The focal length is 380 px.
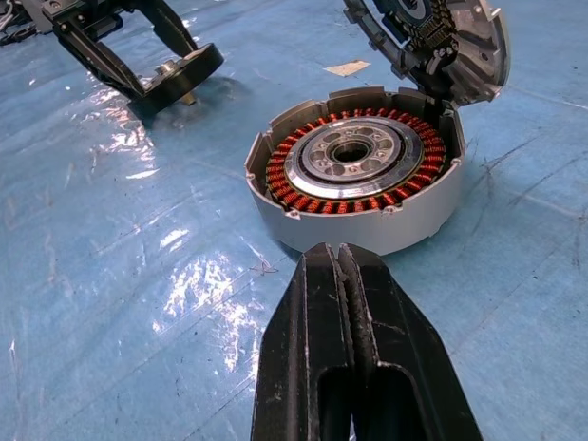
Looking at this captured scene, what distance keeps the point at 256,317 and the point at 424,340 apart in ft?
0.298

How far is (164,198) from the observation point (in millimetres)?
217

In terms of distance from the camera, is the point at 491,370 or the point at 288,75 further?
the point at 288,75

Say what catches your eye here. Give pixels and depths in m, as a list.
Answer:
- lid [440, 35]: 0.137 m

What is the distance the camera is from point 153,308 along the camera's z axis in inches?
6.26

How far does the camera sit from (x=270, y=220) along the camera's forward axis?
158mm

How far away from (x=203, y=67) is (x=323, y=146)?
0.157 meters

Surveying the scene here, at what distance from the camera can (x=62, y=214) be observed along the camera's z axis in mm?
230

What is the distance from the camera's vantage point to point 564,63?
222 millimetres

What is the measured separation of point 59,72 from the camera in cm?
46.2

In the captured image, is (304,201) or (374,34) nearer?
(304,201)

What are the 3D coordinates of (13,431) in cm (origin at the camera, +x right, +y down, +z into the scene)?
(-10.1, 7.6, 13.3)

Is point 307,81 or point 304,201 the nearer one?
point 304,201

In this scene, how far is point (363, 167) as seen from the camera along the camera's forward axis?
15.6 centimetres

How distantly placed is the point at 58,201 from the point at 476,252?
0.806 ft

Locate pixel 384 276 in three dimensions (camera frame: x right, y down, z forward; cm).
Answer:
(1.9, 1.2, 7.9)

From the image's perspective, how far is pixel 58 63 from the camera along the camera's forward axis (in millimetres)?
492

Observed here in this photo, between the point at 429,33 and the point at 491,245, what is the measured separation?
85 mm
